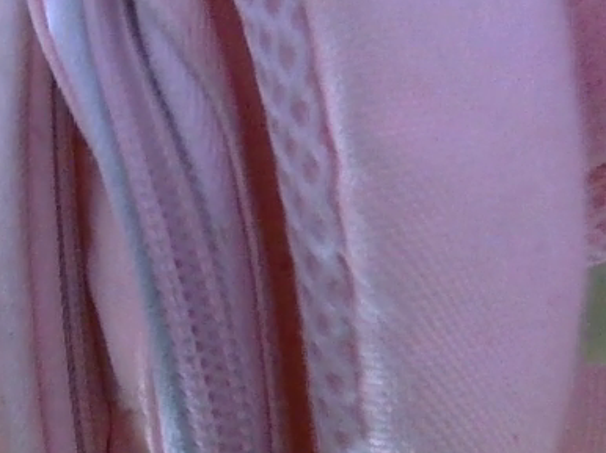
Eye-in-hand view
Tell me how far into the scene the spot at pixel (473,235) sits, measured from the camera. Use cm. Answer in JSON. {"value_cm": 7.0}
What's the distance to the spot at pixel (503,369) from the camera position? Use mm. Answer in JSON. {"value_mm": 70}
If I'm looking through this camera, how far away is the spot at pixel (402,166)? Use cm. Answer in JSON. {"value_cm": 6.7}
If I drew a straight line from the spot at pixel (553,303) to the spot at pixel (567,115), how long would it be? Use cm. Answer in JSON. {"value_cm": 2.2}
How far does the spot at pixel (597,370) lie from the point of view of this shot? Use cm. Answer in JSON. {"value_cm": 11.4}
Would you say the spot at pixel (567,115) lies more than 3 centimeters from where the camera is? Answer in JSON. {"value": true}
